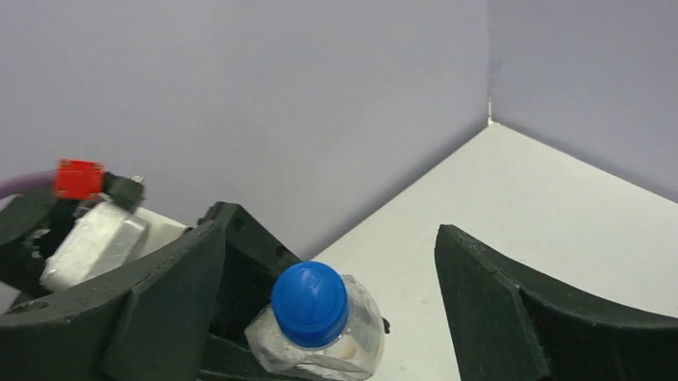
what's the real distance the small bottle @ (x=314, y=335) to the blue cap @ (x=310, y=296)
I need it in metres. 0.015 metres
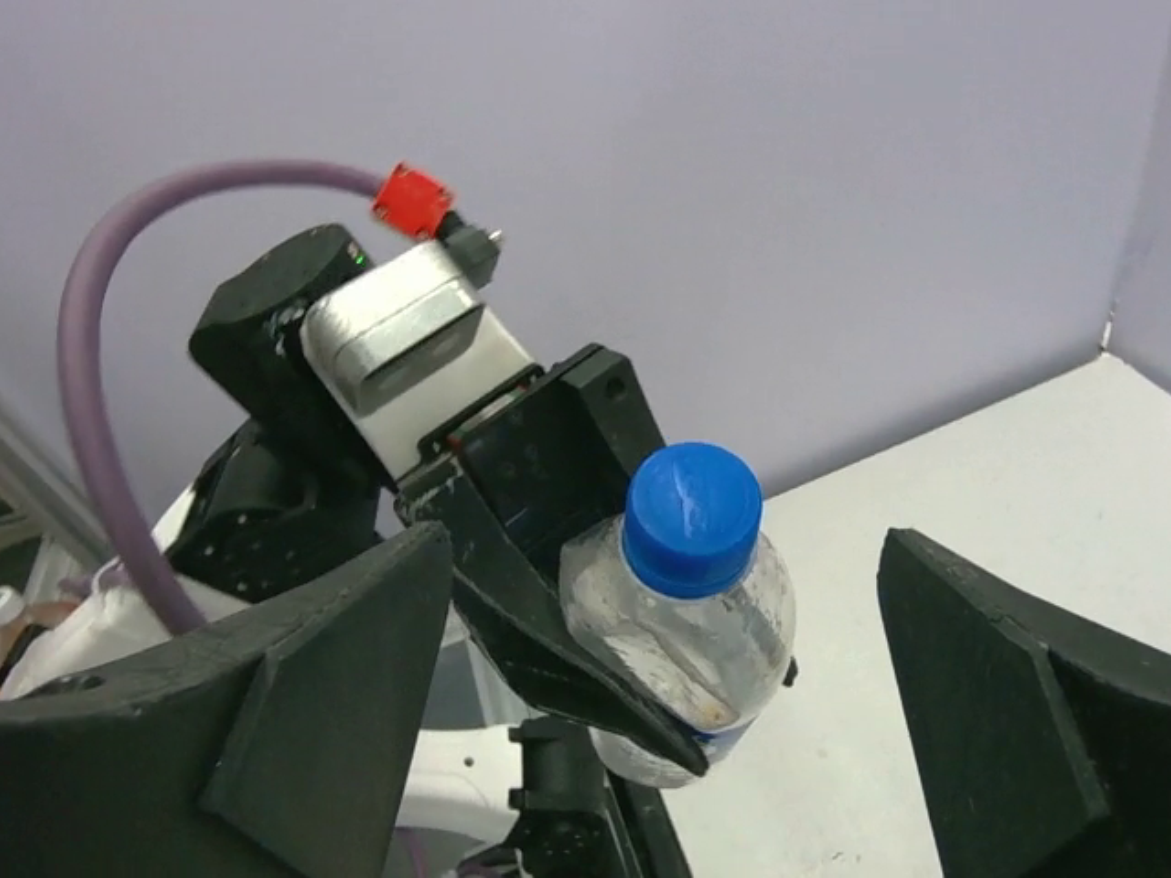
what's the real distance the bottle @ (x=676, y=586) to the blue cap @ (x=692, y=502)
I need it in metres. 0.020 metres
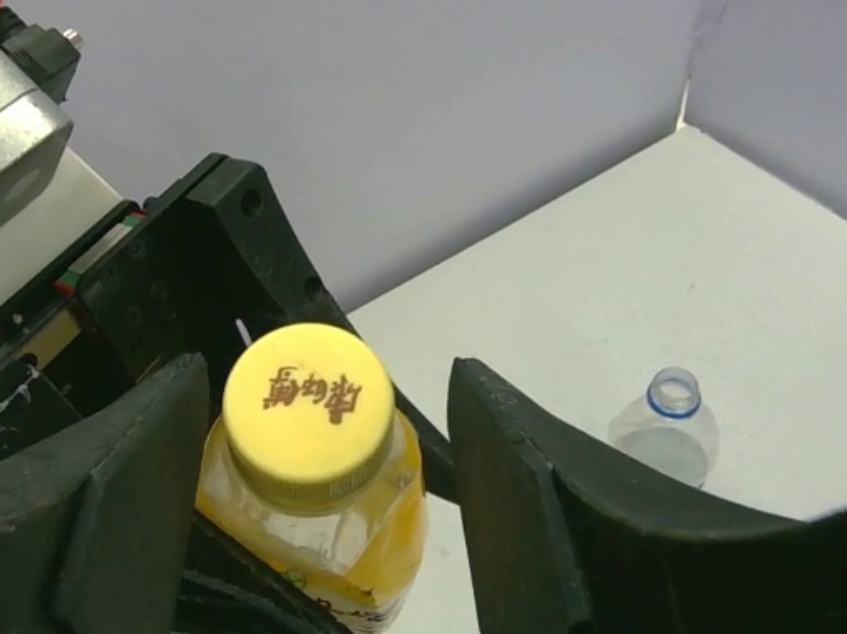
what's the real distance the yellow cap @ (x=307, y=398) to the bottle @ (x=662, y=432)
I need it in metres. 0.396 metres
